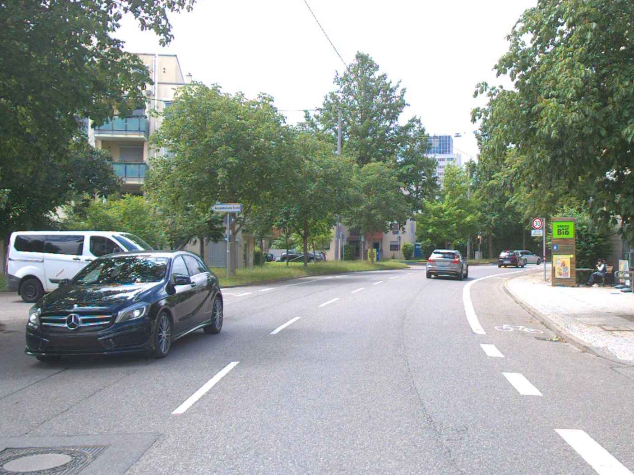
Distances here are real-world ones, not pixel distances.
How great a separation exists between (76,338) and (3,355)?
2.79 metres

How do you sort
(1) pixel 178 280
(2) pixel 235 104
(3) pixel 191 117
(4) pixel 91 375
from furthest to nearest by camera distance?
(2) pixel 235 104, (3) pixel 191 117, (1) pixel 178 280, (4) pixel 91 375

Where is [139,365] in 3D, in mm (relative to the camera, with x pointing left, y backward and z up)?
(2323, -9796, -1611)

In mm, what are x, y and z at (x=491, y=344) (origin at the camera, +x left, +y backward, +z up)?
(-2978, -12286, -1754)

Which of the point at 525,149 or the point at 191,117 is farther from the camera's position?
the point at 191,117

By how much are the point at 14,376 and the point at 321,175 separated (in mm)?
35360

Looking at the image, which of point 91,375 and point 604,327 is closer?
point 91,375

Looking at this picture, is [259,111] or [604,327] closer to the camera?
[604,327]

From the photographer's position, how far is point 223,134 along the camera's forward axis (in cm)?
3324

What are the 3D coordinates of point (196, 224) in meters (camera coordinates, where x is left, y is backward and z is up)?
(6.93, -42.44, 0.70)

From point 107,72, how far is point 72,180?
51.4 feet

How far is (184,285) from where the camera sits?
1106 centimetres

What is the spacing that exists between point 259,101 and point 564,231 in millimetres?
15657

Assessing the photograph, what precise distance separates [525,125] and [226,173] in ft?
52.7

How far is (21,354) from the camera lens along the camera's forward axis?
11721 millimetres

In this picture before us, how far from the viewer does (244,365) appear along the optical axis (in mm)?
9778

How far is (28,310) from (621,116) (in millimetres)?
15979

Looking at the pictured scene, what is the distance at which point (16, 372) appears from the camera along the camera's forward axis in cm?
991

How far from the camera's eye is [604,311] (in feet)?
63.5

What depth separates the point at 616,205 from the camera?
1662 cm

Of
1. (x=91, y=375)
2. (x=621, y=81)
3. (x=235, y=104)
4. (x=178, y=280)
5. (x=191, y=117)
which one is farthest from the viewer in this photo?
(x=235, y=104)

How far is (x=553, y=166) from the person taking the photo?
16308 millimetres

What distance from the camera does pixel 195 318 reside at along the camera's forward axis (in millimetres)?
11309
